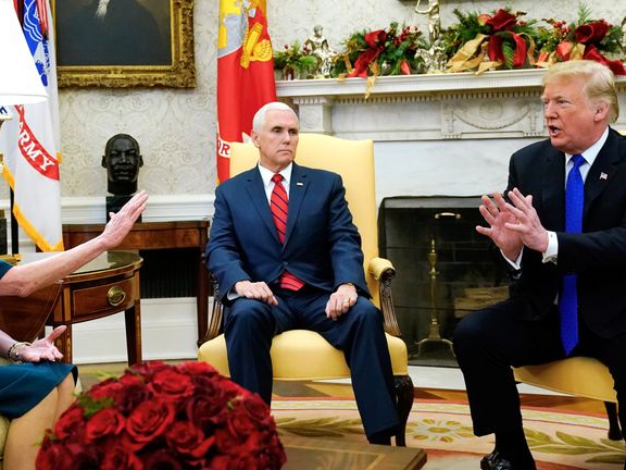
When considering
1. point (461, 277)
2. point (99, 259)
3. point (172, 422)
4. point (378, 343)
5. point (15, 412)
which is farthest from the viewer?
point (461, 277)

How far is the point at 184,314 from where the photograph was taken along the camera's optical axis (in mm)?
5807

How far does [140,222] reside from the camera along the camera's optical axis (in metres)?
5.39

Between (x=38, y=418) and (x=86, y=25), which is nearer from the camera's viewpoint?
(x=38, y=418)

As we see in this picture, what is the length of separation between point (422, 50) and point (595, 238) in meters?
2.46

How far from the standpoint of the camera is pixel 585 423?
13.6 feet

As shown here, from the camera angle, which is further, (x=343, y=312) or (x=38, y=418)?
(x=343, y=312)

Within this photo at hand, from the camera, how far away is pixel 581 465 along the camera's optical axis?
141 inches

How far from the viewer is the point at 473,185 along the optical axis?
18.0 feet

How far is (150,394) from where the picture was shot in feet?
5.46

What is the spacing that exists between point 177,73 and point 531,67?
6.44 feet

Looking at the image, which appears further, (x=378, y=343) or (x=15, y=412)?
(x=378, y=343)

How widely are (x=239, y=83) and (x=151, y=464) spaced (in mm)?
3927

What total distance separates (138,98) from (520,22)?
2.16 meters

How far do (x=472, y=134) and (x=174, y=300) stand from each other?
1.96m

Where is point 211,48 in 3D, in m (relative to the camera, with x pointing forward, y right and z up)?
(5.68, -0.59, 1.08)

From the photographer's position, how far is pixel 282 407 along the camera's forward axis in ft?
14.9

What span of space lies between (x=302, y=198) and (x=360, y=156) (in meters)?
0.41

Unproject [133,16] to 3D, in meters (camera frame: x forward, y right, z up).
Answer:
(5.56, -1.02, 1.23)

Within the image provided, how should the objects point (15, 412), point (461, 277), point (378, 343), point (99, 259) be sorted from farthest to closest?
point (461, 277) > point (99, 259) > point (378, 343) > point (15, 412)

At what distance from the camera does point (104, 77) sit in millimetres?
5562

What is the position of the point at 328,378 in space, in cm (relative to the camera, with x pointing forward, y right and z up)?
(342, 5, -49)

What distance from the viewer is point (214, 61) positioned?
567 cm
